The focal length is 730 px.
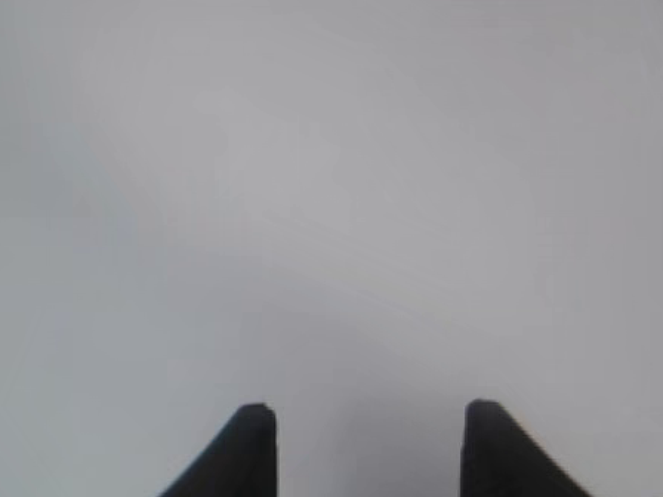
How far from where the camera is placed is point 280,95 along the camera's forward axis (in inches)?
13.87

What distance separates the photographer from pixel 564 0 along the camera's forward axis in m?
0.355

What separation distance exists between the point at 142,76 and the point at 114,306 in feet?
0.362

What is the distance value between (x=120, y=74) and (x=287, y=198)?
97mm

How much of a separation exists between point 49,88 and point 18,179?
4.5cm

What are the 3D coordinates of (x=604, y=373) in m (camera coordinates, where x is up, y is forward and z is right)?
(-0.063, 0.362, 0.138)

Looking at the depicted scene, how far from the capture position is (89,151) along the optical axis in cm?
35.1

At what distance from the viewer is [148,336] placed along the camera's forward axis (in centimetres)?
35.5

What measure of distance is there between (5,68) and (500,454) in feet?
1.067

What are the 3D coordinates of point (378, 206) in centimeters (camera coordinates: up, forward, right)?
(2.1, 35.6, 2.3)

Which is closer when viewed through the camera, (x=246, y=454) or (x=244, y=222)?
(x=246, y=454)

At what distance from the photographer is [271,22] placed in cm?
35.1

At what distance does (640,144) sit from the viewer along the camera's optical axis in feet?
1.176

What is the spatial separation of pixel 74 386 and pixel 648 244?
290 mm

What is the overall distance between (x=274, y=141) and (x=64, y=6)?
0.114 meters

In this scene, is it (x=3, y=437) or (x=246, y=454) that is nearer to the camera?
(x=246, y=454)

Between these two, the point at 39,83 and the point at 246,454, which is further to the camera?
the point at 39,83

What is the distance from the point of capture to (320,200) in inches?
13.97

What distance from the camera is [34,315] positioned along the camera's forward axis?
0.353m

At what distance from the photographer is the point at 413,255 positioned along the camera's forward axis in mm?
357

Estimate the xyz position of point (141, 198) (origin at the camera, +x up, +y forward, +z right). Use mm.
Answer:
(24, 352, -91)
